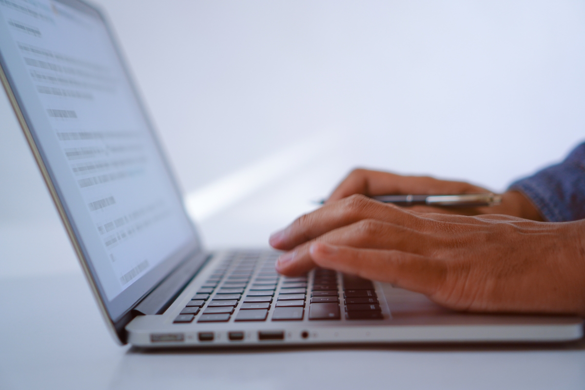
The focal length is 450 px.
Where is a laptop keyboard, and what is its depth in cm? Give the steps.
Position in the image: (277, 293)
Opposite edges: (196, 293), (377, 299)
Size in the image = √((377 - 196)² + (299 - 293)²) = 181 px
True size ≈ 10.0 cm
Depth = focal length · true size / size in the image = 450 · 10.0 / 181 = 24.9 cm
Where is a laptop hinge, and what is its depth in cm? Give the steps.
Position in the image: (171, 286)
Opposite edges: (135, 313), (208, 253)
Size in the image = √((208 - 135)² + (313 - 253)²) = 94 px
True size ≈ 5.8 cm
Depth = focal length · true size / size in the image = 450 · 5.8 / 94 = 27.8 cm
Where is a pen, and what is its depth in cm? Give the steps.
Position in the image: (441, 199)
Opposite edges: (321, 201), (501, 199)
Size in the image = √((501 - 321)² + (201 - 199)²) = 180 px
True size ≈ 13.4 cm
Depth = focal length · true size / size in the image = 450 · 13.4 / 180 = 33.5 cm
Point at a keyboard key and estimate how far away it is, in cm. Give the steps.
Position in the image: (363, 315)
Opposite edges: (345, 315), (383, 317)
Size in the image = √((383 - 345)² + (317 - 315)²) = 38 px
True size ≈ 1.8 cm
Depth = focal length · true size / size in the image = 450 · 1.8 / 38 = 21.3 cm
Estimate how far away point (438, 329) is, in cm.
20.4
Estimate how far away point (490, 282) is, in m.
0.218
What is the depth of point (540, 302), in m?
0.213
